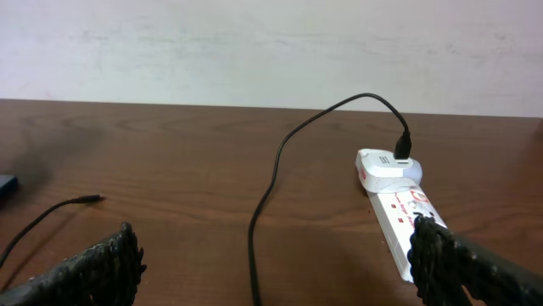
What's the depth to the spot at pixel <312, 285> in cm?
approx. 26.1 cm
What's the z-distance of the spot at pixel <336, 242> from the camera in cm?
approx. 30.3 cm
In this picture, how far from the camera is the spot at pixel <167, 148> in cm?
approx. 46.9 cm
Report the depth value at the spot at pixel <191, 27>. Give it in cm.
approx. 54.4 cm
